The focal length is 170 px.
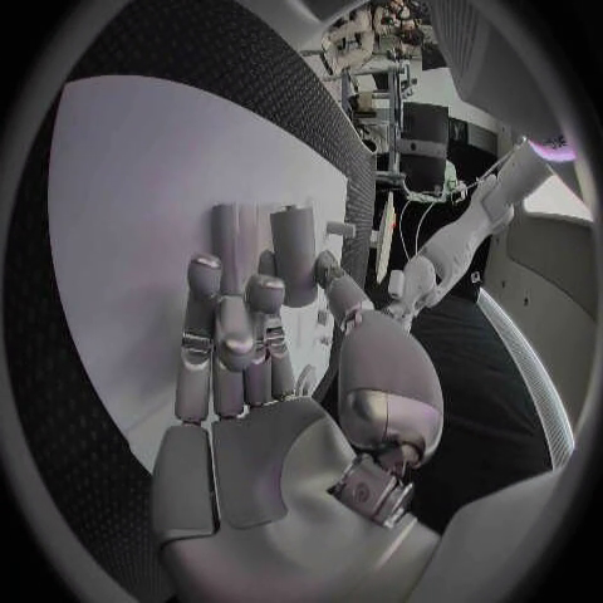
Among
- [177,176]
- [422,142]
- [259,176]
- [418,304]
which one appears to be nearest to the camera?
[177,176]

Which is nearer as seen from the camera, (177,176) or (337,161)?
(177,176)

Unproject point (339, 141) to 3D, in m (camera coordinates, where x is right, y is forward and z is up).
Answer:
(0.076, 0.249, 0.232)

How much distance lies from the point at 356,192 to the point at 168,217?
40.1 centimetres

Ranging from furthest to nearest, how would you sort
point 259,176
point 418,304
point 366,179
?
point 366,179
point 418,304
point 259,176

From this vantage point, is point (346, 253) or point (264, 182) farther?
point (346, 253)

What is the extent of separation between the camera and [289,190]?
6.43 inches

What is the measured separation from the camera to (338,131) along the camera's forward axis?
9.34 inches

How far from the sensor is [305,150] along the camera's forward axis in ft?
0.563

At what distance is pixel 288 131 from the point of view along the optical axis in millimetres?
144

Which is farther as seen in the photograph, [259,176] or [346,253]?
[346,253]

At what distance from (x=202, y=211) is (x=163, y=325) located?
6.6 centimetres

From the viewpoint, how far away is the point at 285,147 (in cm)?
14.5

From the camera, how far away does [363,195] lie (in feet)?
1.417

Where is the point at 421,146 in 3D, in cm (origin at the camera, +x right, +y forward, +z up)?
(78.4, 72.5, 78.6)

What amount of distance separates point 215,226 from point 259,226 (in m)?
0.040

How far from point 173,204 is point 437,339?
2.006 meters

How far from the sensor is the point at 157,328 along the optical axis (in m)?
0.085

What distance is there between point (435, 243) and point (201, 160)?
1.600ft

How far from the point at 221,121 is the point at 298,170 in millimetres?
100

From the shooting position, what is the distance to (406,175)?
911mm

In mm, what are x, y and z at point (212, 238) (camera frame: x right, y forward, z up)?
(-60, 107, 36)

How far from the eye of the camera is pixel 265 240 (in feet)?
0.478
